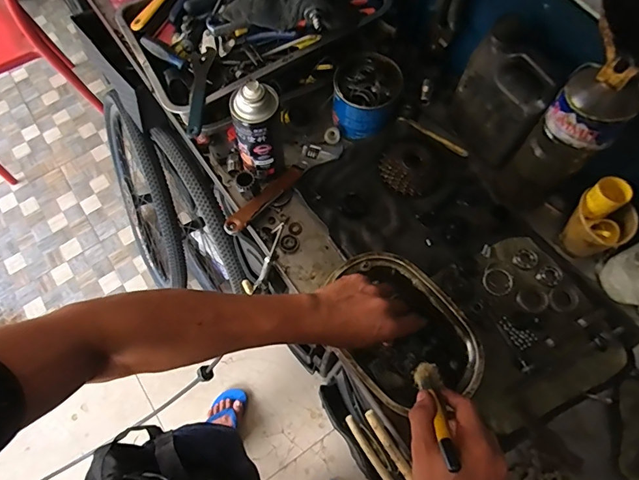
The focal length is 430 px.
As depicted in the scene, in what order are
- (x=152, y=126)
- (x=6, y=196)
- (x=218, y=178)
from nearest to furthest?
(x=218, y=178), (x=152, y=126), (x=6, y=196)

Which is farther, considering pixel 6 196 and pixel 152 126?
pixel 6 196

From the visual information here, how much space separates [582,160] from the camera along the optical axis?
0.547 metres

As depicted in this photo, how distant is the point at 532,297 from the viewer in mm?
608

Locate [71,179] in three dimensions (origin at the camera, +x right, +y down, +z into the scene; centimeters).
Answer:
(-100.5, -24.7, 165.5)

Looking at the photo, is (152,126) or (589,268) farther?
(152,126)

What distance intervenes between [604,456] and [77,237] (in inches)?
64.68

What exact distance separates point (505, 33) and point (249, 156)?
363 mm

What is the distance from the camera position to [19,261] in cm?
151.0

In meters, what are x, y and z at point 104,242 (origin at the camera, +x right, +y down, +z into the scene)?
(-0.810, 0.011, 1.550)

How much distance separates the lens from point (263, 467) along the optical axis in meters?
1.276

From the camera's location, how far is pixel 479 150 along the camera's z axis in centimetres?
68.5

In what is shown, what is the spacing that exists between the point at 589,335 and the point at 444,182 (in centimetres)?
28.2

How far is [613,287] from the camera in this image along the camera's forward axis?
0.611m

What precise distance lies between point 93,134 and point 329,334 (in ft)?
5.601

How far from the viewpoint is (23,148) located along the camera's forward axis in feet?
5.618

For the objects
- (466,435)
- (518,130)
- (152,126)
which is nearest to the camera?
(466,435)

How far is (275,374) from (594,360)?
98.4 centimetres

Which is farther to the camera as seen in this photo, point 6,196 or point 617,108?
point 6,196

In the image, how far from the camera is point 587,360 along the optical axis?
1.905 feet

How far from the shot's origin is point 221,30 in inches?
25.42

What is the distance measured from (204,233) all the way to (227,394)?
0.511 meters

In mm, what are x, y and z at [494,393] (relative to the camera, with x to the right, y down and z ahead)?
(222, 197, 565)
